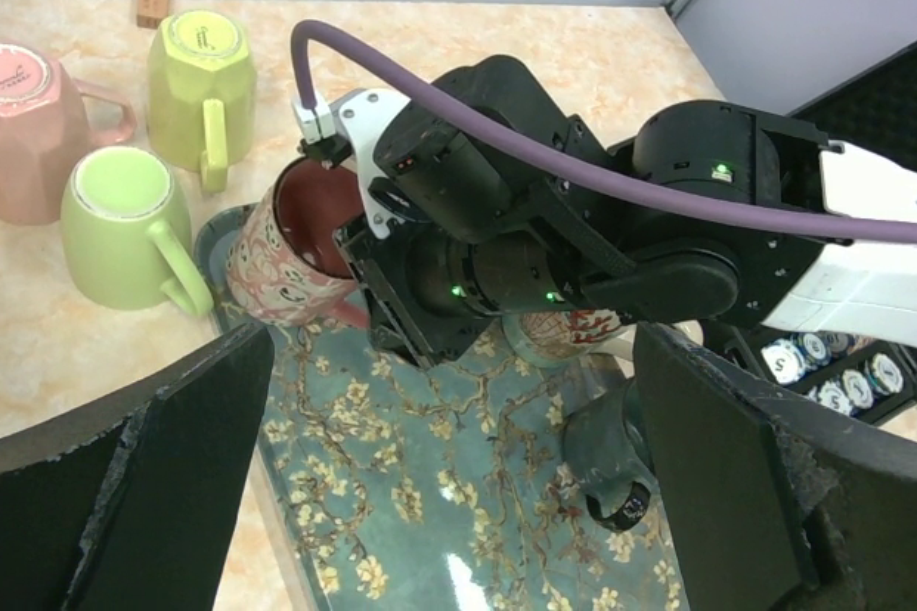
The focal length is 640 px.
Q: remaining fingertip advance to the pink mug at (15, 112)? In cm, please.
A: 23.1 cm
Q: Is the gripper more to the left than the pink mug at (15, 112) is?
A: no
